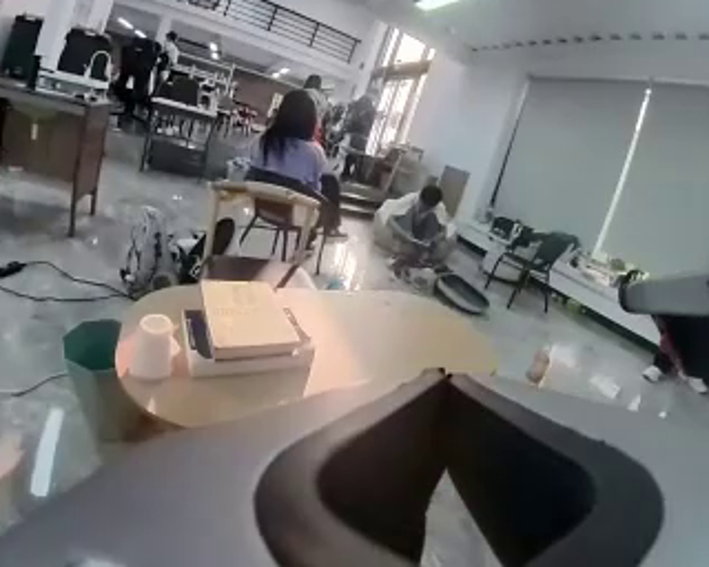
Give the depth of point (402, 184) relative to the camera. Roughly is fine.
Around 5.2 metres.

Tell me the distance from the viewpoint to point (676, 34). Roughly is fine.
Around 1.6 metres.

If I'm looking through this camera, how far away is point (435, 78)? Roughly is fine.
Around 4.9 metres.

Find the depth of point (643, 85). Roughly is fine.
Around 2.2 metres.

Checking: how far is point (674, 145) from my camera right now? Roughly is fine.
Around 2.1 metres.

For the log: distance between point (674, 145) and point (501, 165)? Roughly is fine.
Around 2.3 metres.

